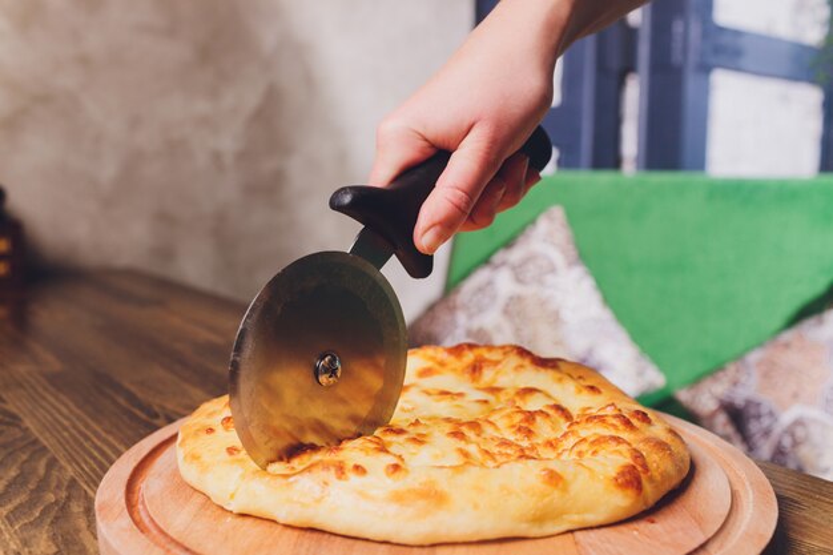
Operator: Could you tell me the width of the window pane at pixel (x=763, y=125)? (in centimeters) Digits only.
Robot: 20.3
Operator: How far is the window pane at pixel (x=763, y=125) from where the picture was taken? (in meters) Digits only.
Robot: 2.090
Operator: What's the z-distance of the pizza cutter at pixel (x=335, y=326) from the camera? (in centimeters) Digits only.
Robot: 59.8
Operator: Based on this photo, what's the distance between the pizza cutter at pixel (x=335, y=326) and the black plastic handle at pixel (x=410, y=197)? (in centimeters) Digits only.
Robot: 8.5
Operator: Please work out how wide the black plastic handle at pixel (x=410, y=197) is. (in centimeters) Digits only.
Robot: 5.6
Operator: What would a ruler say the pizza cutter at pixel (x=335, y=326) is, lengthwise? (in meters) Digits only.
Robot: 0.222
